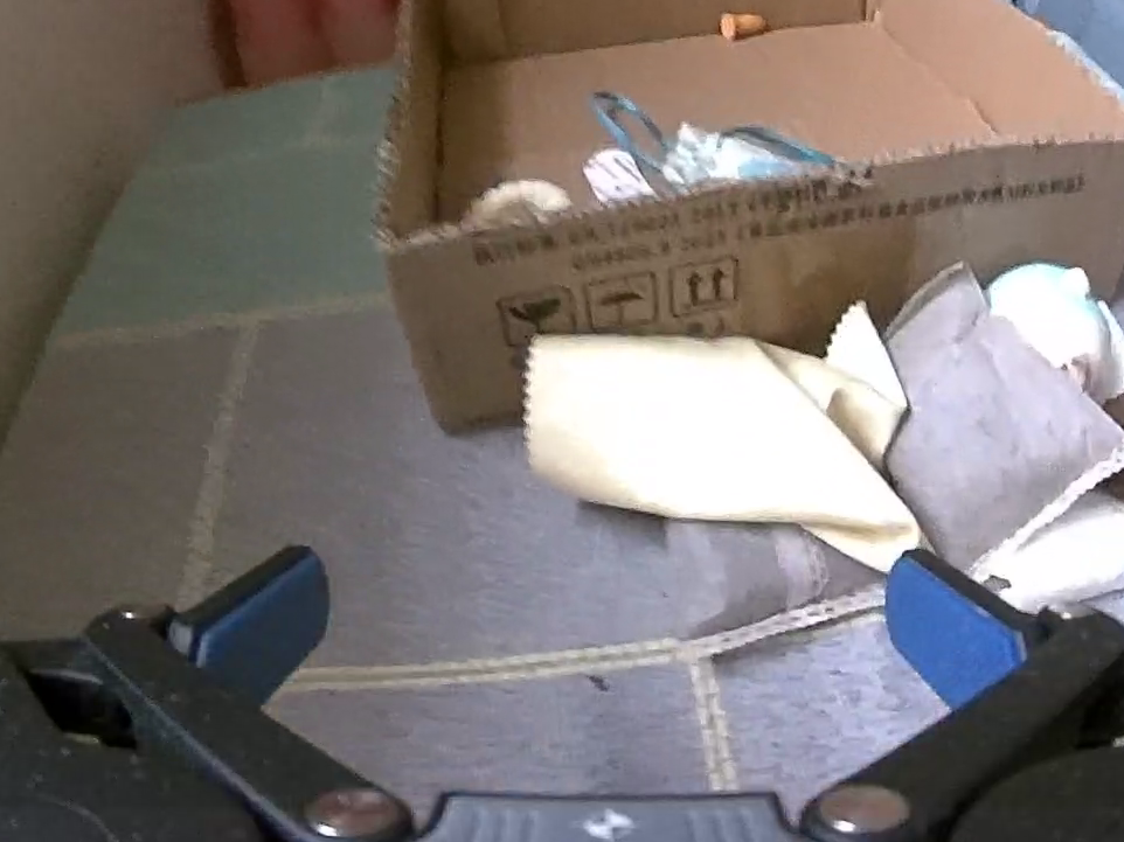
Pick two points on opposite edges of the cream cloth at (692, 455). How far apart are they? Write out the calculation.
Actual span ≈ 10.0 cm
Opposite edges: (535, 470), (893, 436)
Span in the image = √((893 - 535)² + (470 - 436)²) = 360 px
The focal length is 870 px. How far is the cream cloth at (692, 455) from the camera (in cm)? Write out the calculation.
Distance from the camera = focal length × actual span / span in the image = 870 × 10.0 / 360 = 24.2 cm
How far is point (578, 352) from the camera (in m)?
0.242
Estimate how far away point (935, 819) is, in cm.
5.8
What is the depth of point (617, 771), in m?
0.198
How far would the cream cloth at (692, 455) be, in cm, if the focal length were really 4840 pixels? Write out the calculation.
Distance from the camera = focal length × actual span / span in the image = 4840 × 10.0 / 360 = 134.4 cm
